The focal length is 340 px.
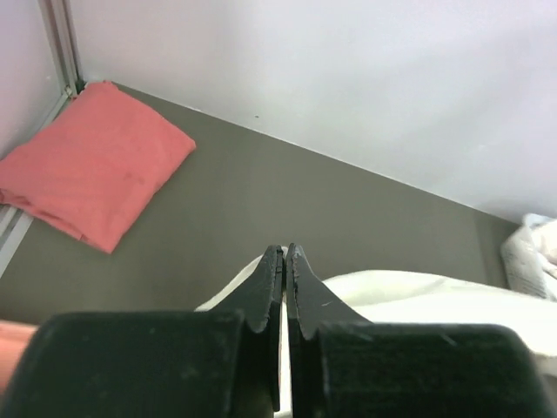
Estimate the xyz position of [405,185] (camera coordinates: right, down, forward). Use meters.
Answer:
(0.286, -0.057, 0.795)

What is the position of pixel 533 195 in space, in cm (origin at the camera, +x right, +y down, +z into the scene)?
(58.0, -3.3, 77.9)

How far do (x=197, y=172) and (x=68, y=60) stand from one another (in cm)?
29.7

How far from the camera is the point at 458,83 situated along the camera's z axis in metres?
0.55

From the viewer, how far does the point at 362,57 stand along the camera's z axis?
1.755ft

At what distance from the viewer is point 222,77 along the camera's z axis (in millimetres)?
599

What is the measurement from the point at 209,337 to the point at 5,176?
23.63 inches

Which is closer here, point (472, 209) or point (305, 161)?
point (305, 161)

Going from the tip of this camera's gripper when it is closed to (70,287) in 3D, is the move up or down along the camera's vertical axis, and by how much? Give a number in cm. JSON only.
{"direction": "down", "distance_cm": 8.8}

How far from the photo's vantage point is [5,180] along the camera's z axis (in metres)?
0.48

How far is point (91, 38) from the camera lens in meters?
0.56

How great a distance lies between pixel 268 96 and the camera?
24.57 inches

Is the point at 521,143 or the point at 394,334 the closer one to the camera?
the point at 394,334

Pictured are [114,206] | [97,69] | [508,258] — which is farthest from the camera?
[508,258]

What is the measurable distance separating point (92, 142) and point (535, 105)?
74.2 centimetres

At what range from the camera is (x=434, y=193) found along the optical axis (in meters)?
0.81

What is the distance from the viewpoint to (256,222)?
23.97 inches

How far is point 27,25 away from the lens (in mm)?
479

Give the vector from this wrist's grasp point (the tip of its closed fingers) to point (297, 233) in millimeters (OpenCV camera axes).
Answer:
(25, 26, 479)

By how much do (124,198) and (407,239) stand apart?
551 mm

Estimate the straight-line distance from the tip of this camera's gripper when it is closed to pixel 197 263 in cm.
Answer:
41.9

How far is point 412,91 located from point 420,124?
80mm

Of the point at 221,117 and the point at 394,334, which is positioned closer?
the point at 394,334

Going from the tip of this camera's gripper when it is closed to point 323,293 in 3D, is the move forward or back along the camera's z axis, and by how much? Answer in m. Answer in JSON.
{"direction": "back", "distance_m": 0.057}

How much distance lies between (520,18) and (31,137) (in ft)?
2.47

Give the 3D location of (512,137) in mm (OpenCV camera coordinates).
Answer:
(435, -137, 638)

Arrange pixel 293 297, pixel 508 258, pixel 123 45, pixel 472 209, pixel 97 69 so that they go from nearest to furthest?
pixel 293 297, pixel 123 45, pixel 97 69, pixel 508 258, pixel 472 209
